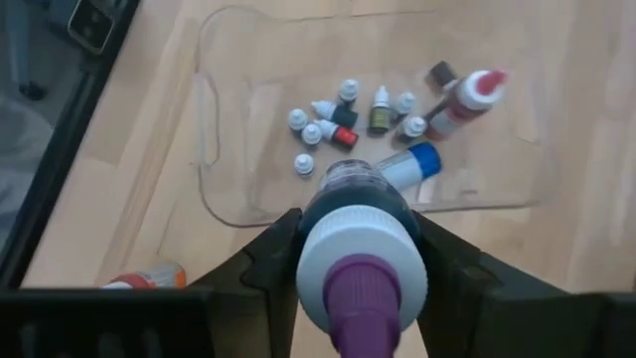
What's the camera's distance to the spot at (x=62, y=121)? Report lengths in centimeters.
About 33.9 centimeters
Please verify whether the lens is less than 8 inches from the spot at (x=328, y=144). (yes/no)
No
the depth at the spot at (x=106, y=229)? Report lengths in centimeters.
About 32.5 centimeters
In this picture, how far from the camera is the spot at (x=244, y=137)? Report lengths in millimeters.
About 339 millimeters
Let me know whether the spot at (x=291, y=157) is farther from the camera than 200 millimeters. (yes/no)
Yes
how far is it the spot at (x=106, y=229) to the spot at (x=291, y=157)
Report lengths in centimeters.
About 20.1 centimeters
